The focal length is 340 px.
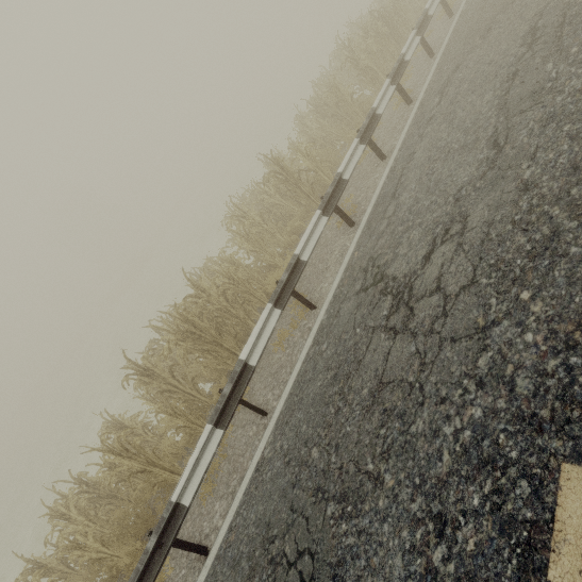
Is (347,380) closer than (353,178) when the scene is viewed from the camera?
Yes

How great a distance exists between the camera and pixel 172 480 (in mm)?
5684

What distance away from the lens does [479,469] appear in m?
2.53

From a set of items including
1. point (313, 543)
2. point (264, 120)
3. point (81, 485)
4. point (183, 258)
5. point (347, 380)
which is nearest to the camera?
point (313, 543)

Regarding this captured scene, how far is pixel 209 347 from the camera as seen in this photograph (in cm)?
649

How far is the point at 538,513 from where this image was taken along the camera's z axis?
2.13 m

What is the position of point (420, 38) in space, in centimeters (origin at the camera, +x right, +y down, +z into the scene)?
(321, -624, 845)

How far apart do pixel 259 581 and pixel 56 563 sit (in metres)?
6.17

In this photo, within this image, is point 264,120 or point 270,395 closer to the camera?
point 270,395

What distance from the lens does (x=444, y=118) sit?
6.26 m

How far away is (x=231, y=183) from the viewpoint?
113 feet

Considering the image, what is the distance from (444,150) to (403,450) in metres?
4.77

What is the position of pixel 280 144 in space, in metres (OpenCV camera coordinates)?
(-0.76, -10.51, 24.49)

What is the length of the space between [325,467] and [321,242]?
202 inches

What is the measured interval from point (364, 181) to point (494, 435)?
6.47 meters

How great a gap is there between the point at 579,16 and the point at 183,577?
31.8ft

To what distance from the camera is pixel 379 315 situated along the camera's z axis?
4458 millimetres

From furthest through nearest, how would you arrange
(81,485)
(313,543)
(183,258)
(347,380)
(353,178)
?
(183,258)
(353,178)
(81,485)
(347,380)
(313,543)

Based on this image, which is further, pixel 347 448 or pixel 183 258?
pixel 183 258

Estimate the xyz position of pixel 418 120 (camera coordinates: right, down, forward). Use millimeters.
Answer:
(2684, -3576, 7156)

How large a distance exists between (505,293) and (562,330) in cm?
64

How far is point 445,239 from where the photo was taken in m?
4.29
